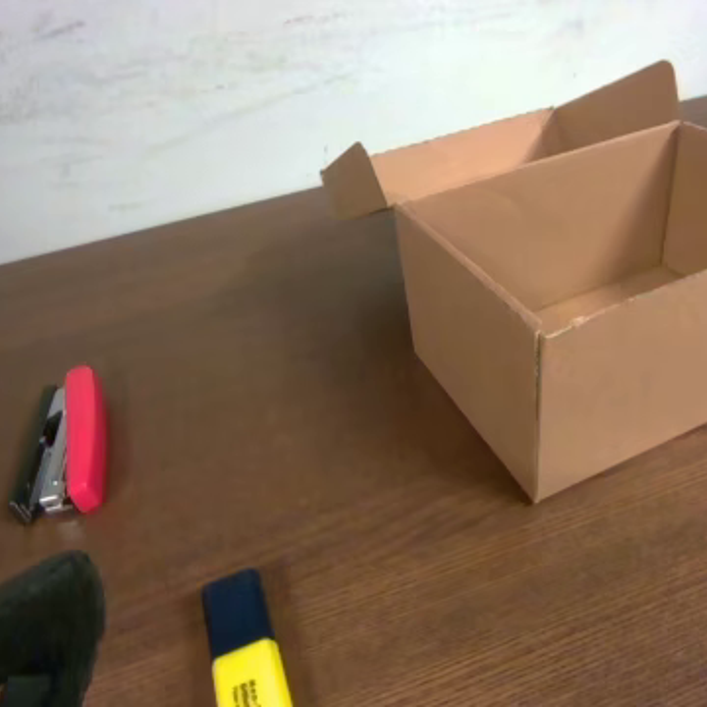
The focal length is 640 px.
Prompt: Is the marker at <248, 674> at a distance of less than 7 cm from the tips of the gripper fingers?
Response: no

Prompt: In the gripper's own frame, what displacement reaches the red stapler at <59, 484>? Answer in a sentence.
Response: In the end effector's own frame, reaching the red stapler at <59, 484> takes a move of 18.0 cm to the left, 12.7 cm down and 18.7 cm forward.

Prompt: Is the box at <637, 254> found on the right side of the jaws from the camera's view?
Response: yes

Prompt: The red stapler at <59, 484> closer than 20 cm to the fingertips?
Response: no

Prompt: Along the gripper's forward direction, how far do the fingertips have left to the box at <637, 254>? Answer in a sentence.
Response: In the gripper's forward direction, the gap from the tips to the box at <637, 254> measures 34.2 cm.

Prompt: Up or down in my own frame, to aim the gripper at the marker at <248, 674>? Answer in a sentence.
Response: For pointing at the marker at <248, 674>, the required vertical shift in the gripper frame is down.

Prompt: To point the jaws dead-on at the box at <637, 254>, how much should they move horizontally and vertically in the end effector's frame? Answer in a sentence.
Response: The sideways and vertical offset from the gripper's axis to the box at <637, 254> is 14.6 cm to the right and 5.5 cm down.

